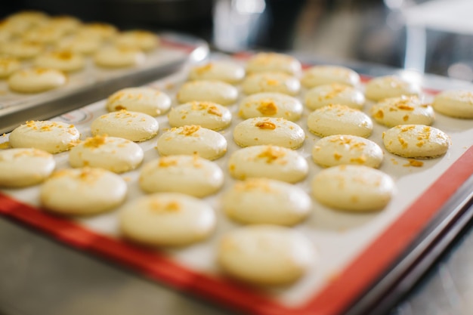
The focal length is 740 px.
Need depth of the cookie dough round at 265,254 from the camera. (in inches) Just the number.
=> 12.8
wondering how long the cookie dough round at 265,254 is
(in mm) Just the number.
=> 43
